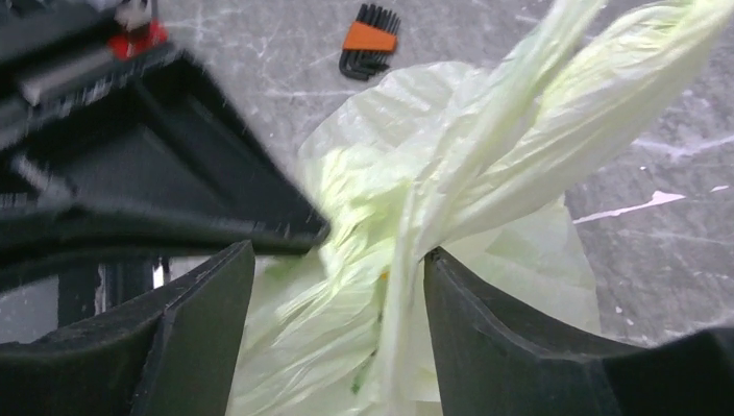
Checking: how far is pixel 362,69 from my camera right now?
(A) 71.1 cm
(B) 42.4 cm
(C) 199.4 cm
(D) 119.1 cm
B
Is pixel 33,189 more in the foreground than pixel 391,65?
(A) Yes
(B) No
A
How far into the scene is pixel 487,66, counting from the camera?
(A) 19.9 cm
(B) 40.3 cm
B
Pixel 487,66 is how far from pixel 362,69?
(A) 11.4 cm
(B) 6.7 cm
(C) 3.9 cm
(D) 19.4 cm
A
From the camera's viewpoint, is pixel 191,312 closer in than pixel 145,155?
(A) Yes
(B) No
A
